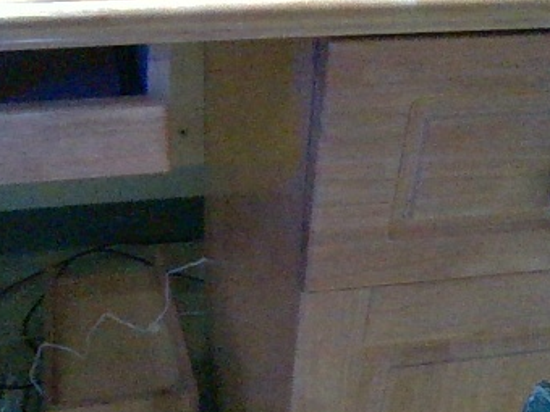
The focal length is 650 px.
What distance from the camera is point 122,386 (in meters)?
1.08

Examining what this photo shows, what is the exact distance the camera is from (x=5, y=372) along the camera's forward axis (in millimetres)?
1231

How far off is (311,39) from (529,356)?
0.37m

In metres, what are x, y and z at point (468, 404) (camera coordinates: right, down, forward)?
(0.186, 0.193, 0.630)

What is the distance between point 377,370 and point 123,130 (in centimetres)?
32.1

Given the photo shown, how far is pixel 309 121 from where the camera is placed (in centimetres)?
45.6

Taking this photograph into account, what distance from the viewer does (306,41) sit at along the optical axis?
0.45 m

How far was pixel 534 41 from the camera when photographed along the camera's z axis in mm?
454

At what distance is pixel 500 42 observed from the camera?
1.471 feet

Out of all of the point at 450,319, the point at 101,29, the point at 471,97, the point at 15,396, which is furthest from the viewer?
the point at 15,396

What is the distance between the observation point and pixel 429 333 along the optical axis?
22.44 inches

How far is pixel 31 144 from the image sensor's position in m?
0.39

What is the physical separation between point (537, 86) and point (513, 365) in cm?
27.7

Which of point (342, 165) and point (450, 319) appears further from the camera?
point (450, 319)

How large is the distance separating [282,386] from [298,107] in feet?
0.91

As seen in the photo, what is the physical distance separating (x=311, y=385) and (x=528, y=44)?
0.32m

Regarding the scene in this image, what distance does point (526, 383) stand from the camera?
2.080 feet

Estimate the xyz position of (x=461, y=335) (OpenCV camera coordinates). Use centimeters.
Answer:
(16.3, 11.5, 57.9)

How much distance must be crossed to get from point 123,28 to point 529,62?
0.888 ft

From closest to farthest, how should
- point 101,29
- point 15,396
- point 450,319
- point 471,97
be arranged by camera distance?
point 101,29
point 471,97
point 450,319
point 15,396

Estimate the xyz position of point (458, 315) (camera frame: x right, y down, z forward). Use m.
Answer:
(0.156, 0.095, 0.566)
